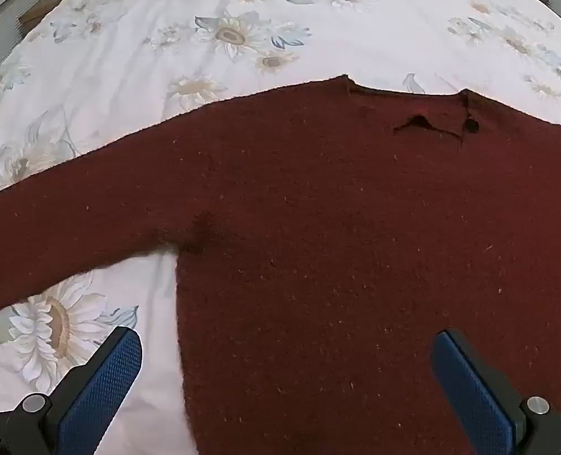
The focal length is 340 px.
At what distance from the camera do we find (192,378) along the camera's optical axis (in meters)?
0.232

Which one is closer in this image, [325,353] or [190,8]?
[325,353]

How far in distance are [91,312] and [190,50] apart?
1.331 feet

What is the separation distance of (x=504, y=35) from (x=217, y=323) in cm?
75.2

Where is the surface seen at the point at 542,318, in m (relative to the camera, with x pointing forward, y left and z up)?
(0.239, -0.240, -0.084)

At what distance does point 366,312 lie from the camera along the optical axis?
0.838 ft

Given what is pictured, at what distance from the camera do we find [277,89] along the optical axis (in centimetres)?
38.1

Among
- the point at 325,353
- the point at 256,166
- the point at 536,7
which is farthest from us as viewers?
the point at 536,7

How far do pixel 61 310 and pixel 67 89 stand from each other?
375mm

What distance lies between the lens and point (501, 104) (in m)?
0.368

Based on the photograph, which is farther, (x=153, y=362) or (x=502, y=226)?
(x=502, y=226)

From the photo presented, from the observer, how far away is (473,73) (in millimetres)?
428

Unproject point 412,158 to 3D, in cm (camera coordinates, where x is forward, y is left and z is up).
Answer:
(33.5, -13.8, 7.2)

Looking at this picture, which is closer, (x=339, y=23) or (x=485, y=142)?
(x=485, y=142)

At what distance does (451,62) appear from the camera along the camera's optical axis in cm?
44.2

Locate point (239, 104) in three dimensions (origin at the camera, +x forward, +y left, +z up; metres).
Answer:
(0.371, 0.047, 0.140)

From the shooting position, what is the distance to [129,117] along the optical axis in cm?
38.8

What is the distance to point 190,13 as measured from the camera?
556 mm

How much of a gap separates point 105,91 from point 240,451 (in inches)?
18.83

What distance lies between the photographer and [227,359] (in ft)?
0.787

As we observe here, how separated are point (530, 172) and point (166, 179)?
405 mm

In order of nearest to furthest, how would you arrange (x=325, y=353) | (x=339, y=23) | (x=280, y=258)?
(x=325, y=353), (x=280, y=258), (x=339, y=23)

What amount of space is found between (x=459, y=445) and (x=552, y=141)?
15.45 inches
